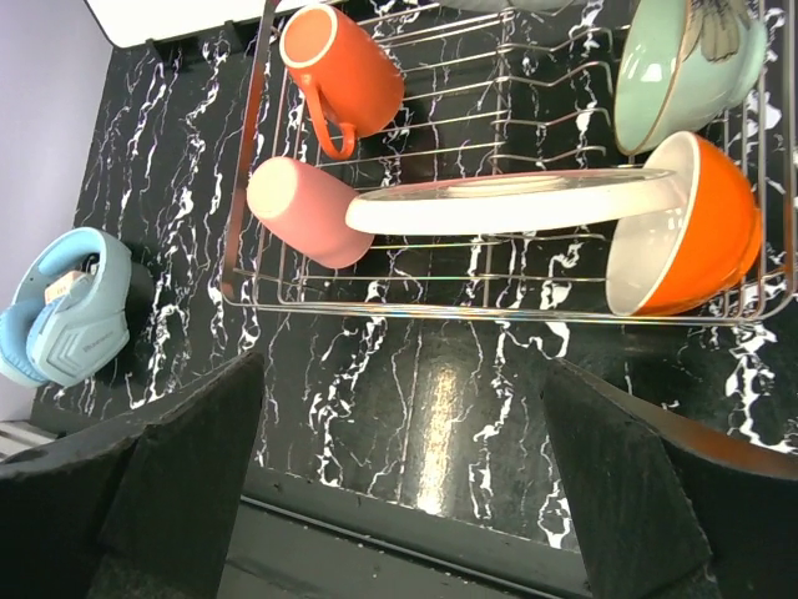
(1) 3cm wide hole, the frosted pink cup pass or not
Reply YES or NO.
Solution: NO
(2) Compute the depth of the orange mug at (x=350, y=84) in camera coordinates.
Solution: ~41.7cm
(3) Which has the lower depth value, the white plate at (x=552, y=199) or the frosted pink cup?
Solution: the white plate
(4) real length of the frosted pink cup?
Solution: ~11.9cm
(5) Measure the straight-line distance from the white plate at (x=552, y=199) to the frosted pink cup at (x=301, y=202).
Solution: ~22.2cm
